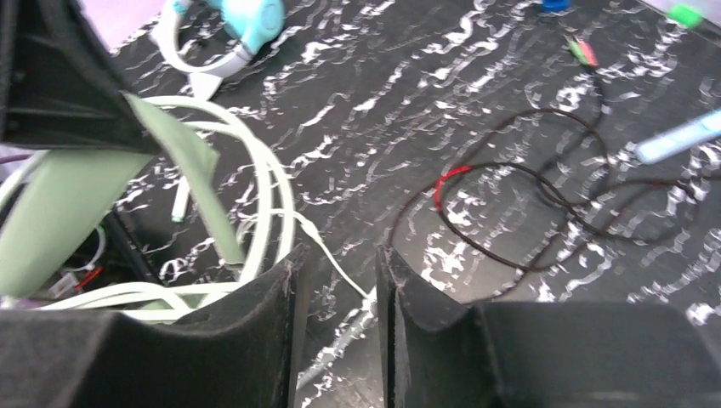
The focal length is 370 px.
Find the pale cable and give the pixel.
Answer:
[312, 230]

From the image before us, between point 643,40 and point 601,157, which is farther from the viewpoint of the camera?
point 643,40

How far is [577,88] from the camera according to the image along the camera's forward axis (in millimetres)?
459

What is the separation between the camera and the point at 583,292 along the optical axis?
390 mm

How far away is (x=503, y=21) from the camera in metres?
0.504

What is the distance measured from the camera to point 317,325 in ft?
1.374

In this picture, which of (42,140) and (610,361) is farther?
(42,140)

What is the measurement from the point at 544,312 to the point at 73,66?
234 mm

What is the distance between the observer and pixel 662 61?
45.4 cm

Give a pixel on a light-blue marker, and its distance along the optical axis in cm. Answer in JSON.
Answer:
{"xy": [681, 137], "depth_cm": 41.4}

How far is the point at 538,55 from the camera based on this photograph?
481mm

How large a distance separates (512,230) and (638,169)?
16.2cm

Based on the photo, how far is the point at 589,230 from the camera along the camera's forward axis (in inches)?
16.00

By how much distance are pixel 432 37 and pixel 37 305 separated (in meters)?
0.636

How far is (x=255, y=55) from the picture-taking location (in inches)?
21.53

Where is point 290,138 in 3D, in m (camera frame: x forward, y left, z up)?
(0.496, 0.095, 0.094)

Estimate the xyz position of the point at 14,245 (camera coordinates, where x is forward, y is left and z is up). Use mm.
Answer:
(193, 183, -20)

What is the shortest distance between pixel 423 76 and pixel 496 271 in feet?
0.885

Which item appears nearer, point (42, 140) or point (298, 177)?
point (42, 140)
